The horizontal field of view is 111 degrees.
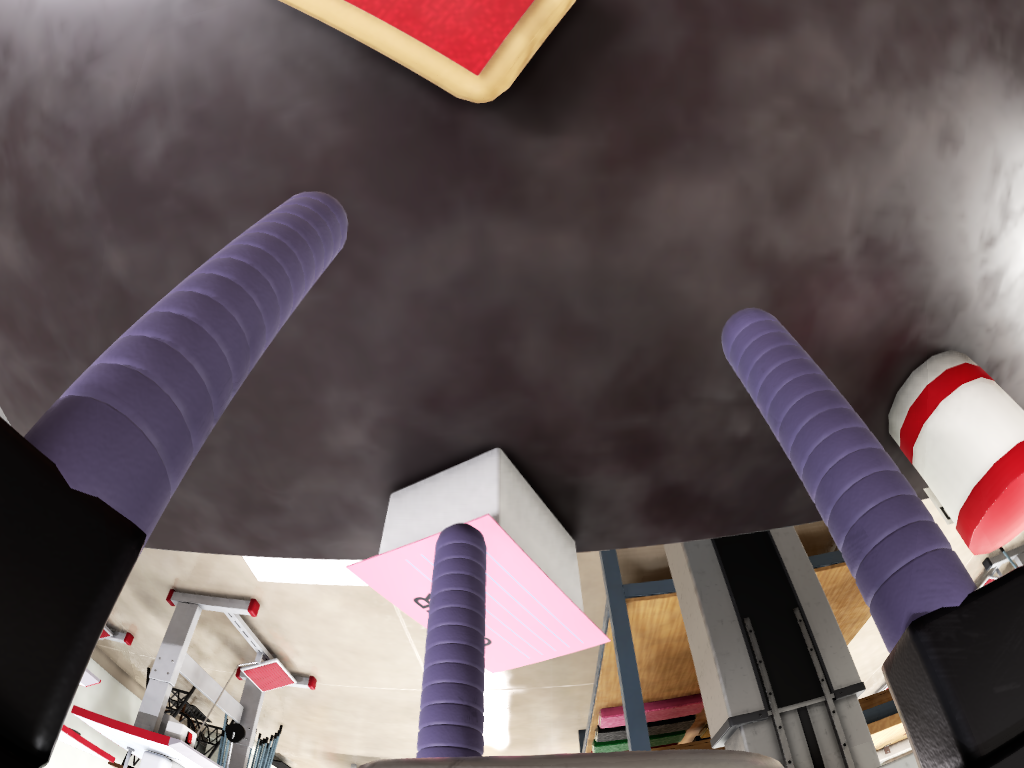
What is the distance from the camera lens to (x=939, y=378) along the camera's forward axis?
8.84 inches

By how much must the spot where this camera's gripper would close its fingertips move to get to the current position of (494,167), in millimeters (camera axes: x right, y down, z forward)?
(-7, -79, 46)

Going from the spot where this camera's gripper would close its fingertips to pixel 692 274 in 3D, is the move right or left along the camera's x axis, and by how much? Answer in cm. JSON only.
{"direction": "right", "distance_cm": 7.6}

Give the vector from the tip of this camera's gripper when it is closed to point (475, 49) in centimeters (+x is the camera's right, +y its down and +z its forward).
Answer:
(-1.1, -9.5, -0.9)

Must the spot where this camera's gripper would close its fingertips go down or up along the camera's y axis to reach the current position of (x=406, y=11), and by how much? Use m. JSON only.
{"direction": "up", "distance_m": 0.105}

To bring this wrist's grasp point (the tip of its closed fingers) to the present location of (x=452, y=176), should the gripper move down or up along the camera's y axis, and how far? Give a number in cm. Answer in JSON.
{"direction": "up", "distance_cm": 7.6}

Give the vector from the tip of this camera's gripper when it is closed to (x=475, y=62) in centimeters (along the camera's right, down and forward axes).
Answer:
(-1.1, -9.1, -0.7)

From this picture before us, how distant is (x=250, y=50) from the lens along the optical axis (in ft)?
0.51

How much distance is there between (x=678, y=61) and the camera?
0.534ft

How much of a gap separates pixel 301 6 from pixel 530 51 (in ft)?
0.24

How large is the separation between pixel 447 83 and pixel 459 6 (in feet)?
0.08

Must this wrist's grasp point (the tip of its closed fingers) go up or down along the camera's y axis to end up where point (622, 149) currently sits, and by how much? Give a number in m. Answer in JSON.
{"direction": "up", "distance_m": 0.086}

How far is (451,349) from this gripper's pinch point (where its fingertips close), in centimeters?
9.5

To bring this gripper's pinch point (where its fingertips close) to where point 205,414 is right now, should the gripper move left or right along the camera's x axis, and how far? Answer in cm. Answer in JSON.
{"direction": "left", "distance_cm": 3.5}

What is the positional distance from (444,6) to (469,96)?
1.19 inches

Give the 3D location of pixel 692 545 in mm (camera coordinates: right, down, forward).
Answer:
(337, 302, 919)

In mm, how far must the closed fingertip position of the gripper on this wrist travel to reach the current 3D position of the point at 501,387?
102

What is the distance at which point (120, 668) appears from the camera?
2.63m

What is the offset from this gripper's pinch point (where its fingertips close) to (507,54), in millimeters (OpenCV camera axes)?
(-1, -95, -6)

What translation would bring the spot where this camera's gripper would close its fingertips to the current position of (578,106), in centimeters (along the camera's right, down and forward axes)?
(2.4, -9.9, 3.3)
